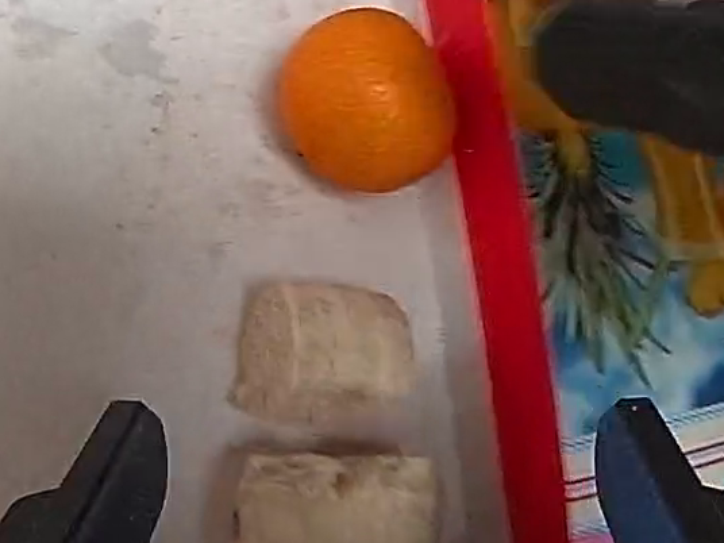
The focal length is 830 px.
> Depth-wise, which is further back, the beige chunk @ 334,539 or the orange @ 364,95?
the orange
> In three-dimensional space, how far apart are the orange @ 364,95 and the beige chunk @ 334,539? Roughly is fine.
~7 cm
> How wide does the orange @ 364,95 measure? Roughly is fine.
~3 cm
